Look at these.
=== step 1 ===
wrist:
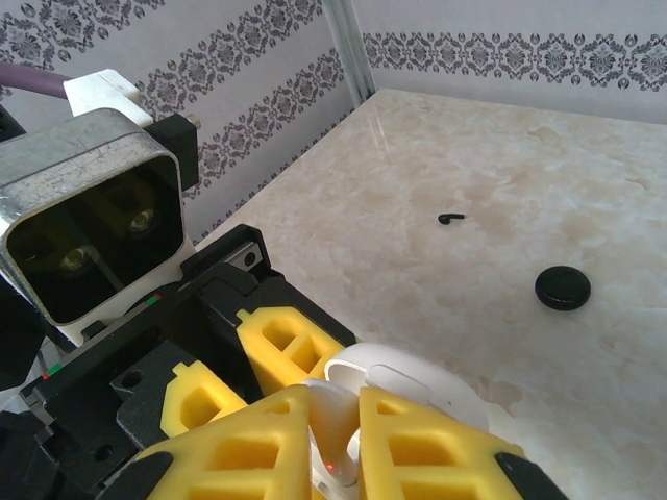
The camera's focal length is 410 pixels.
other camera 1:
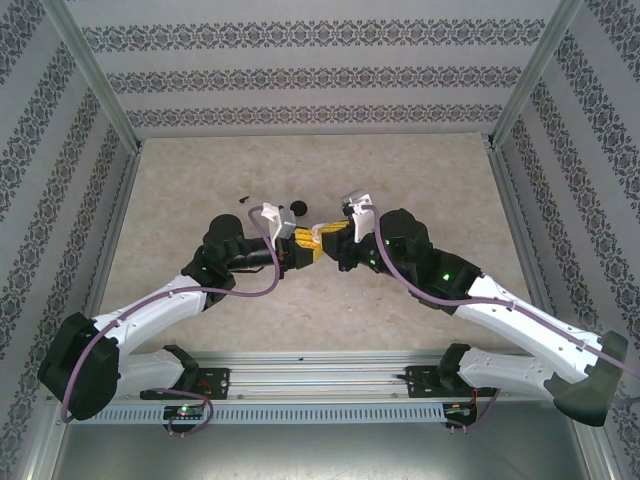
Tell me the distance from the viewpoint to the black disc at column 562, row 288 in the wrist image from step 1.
15.7 inches
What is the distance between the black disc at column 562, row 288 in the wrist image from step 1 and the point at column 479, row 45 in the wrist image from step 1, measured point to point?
17.2 inches
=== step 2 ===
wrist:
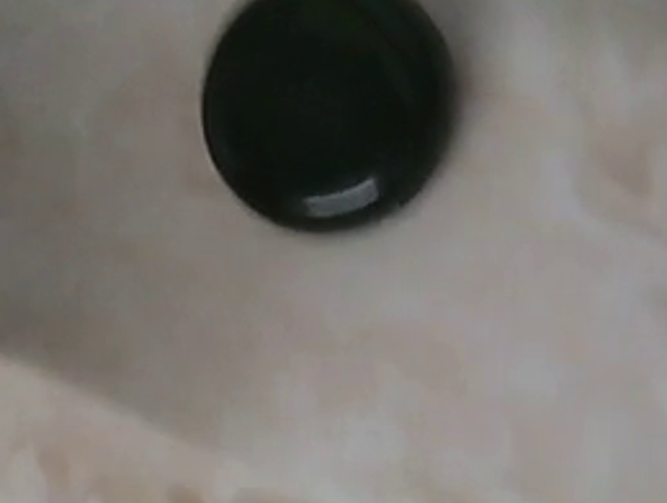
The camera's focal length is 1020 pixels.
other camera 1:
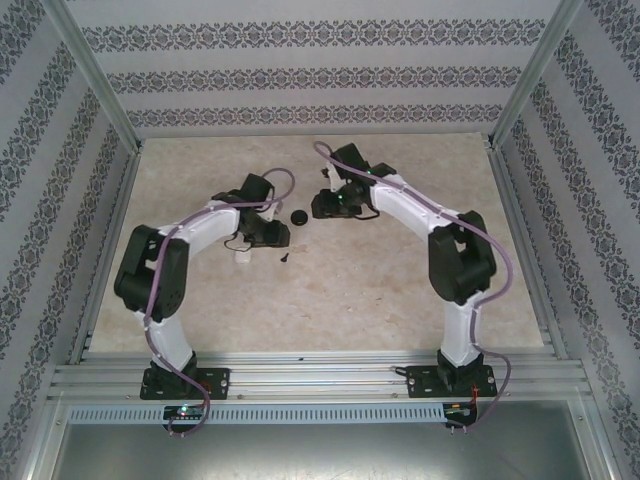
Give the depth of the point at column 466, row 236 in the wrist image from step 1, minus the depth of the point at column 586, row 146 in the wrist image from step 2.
12.9 inches
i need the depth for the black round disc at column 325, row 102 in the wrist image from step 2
7.2 inches
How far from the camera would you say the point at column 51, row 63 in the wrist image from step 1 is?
20.9 inches
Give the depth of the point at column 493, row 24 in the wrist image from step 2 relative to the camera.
7.4 inches
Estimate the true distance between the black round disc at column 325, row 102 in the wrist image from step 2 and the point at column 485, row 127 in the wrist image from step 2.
1.2 inches
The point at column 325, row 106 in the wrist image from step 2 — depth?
7.2 inches
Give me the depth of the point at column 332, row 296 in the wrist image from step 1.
20.3 inches
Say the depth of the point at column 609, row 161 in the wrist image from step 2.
7.0 inches
